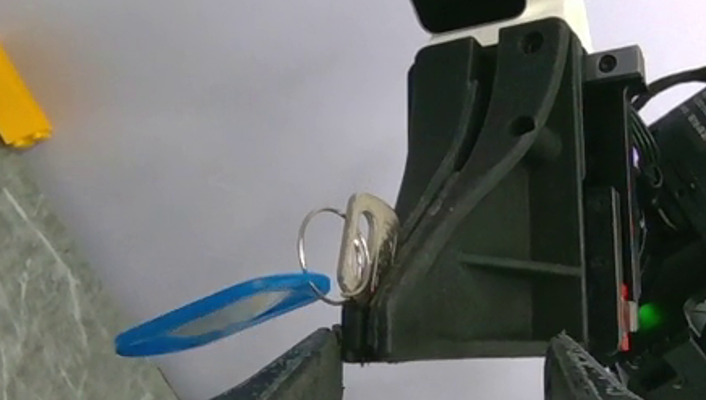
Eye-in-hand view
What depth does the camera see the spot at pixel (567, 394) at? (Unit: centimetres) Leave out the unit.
10.4
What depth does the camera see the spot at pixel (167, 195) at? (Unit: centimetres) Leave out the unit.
73.1
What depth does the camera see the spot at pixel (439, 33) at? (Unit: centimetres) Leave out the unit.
26.1
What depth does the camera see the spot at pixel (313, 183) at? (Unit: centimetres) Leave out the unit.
69.8
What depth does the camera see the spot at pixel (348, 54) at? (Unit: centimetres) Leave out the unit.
65.9
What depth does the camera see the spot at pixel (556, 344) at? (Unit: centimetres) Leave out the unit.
12.6
